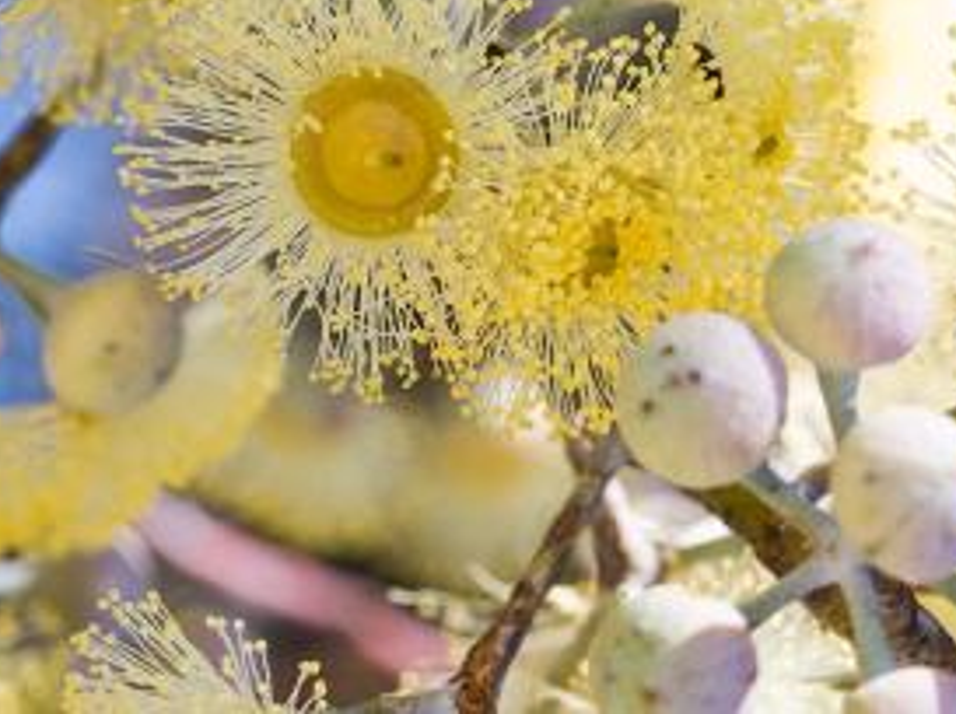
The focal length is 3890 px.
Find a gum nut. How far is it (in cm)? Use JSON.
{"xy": [702, 400], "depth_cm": 21.3}
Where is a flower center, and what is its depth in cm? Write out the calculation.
Location: (372, 152)
Edge pixels: (369, 236), (379, 68)
Size in pixels = sqrt((379 - 369)^2 + (236 - 68)^2) = 168 px
Actual size ≈ 1.1 cm
Depth = focal length * actual size / size in pixels = 3890 * 1.1 / 168 = 25.5 cm
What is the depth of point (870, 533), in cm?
21.2
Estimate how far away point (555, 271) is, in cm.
23.2
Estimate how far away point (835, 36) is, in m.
0.24
